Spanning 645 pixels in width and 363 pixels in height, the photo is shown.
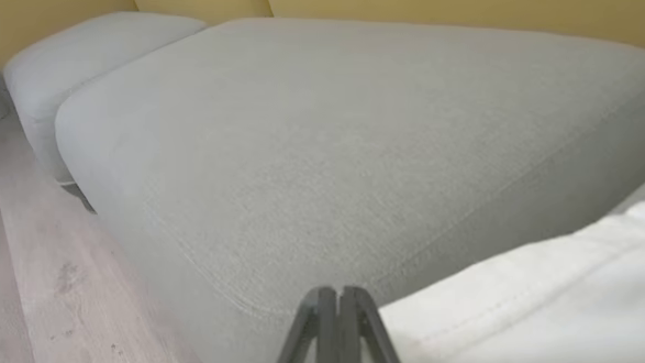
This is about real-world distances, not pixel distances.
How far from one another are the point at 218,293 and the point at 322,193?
128mm

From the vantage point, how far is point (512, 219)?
44.7 cm

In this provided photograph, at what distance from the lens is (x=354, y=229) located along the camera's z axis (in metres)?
0.44

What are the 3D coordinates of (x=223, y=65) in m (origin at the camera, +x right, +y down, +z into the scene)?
(-0.163, -0.189, 0.930)

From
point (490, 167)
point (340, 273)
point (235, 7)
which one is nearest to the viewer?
point (340, 273)

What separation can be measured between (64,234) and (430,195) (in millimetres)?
1279

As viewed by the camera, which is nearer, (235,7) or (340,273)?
(340,273)

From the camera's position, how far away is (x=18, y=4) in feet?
7.19

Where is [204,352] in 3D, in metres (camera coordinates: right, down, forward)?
(-0.118, 0.171, 0.523)

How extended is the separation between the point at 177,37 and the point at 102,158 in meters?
0.70

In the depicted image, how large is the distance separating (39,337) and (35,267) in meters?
0.31

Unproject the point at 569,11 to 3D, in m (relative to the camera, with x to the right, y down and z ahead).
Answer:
(0.317, -0.216, 0.712)

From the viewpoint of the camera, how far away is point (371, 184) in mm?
477

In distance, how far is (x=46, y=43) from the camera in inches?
79.33

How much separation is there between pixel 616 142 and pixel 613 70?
101mm

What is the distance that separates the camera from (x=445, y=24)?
841 millimetres

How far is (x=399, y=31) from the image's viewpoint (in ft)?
2.80

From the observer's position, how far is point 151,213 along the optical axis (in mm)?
617

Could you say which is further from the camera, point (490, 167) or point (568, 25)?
point (568, 25)

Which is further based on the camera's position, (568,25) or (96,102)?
(96,102)

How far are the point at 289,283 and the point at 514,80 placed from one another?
332 millimetres

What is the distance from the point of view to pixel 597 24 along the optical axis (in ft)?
2.25

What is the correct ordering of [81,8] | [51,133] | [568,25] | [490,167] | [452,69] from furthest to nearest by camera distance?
[81,8] > [51,133] > [568,25] > [452,69] > [490,167]
